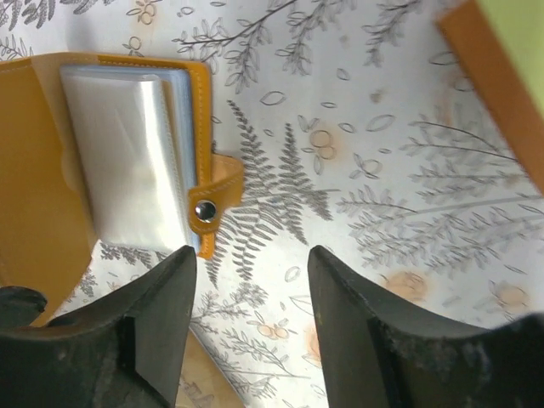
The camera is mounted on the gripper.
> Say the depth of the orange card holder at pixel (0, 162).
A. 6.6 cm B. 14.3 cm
B
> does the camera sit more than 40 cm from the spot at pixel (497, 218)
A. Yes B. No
B
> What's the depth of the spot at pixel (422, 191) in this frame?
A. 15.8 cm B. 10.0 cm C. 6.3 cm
A
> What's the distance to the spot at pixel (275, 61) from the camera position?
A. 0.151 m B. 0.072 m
A
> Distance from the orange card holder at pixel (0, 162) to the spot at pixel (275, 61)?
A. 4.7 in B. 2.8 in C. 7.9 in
A
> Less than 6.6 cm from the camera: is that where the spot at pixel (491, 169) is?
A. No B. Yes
A
